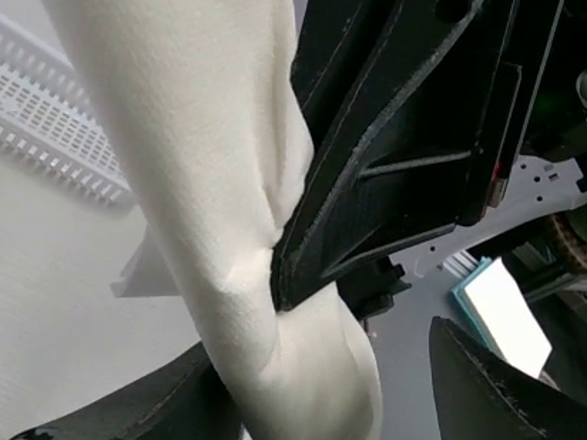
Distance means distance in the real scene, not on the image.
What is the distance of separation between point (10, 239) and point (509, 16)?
43.7 centimetres

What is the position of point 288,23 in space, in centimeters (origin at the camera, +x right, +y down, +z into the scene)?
(-0.1, -3.1, 9.1)

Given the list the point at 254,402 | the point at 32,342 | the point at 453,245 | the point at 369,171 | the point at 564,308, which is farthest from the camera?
the point at 564,308

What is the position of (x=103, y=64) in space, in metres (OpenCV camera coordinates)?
(-0.022, -0.018, 0.069)

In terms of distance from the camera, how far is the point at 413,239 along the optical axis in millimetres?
159

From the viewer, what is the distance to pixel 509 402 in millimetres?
84

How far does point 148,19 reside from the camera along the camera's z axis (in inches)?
2.66

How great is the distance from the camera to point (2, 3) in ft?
1.934

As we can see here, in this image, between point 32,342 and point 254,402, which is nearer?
point 254,402

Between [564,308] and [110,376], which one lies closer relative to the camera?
[110,376]

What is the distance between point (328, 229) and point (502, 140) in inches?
2.78

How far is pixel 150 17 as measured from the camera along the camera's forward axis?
0.068 meters

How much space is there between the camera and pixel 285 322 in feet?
0.381

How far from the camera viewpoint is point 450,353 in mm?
121

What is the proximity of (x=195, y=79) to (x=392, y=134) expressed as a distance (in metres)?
0.075

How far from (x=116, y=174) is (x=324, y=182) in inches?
19.03

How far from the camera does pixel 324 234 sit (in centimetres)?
12.2

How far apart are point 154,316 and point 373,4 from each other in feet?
1.404

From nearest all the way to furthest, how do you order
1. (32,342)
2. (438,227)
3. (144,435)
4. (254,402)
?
1. (144,435)
2. (254,402)
3. (438,227)
4. (32,342)

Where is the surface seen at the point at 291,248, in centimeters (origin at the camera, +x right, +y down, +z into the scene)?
(0.0, 0.6, 11.5)

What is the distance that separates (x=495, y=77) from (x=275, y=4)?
0.089m

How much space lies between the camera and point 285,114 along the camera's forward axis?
3.87 inches

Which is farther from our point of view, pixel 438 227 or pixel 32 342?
pixel 32 342
